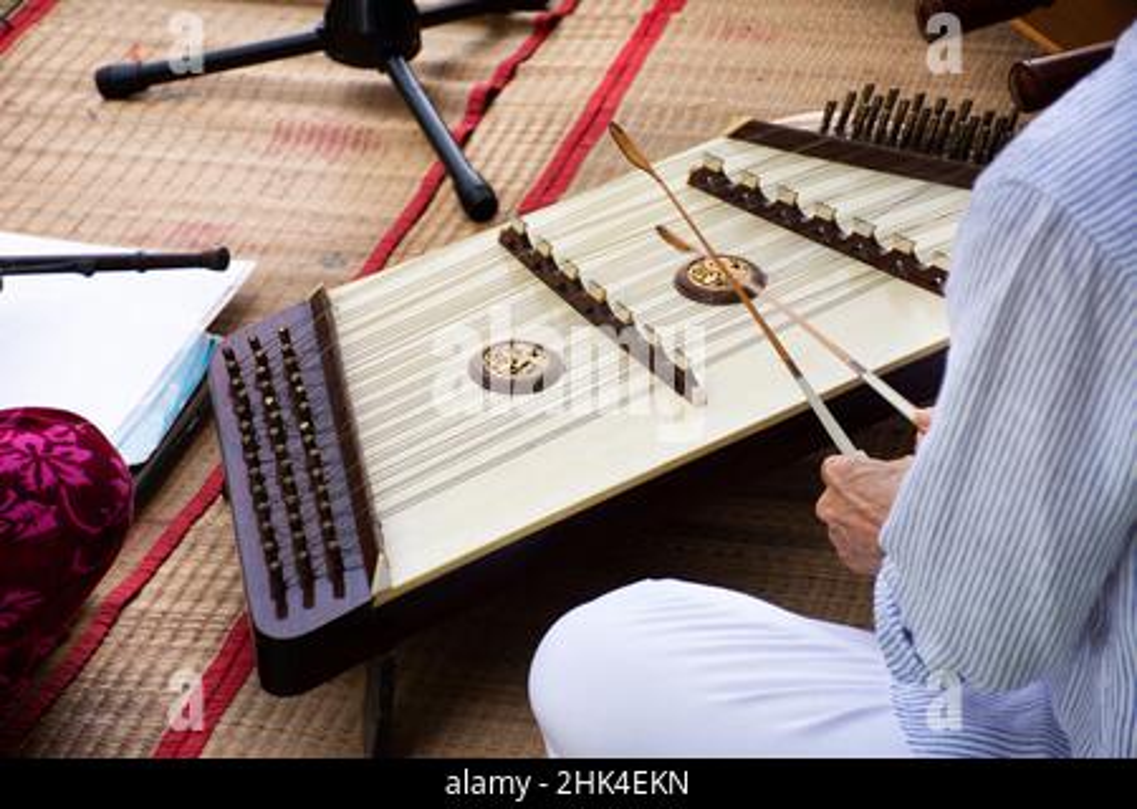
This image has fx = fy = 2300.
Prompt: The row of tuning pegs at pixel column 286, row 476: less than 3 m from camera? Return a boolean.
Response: true

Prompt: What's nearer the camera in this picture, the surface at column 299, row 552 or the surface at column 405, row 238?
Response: the surface at column 299, row 552

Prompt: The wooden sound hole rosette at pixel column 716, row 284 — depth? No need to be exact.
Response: 2.0 m

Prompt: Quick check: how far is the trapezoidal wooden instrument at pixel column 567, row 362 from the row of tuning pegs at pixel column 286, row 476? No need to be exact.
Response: 0.3 m

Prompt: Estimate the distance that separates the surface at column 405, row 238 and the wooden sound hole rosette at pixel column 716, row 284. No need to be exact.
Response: 0.7 m

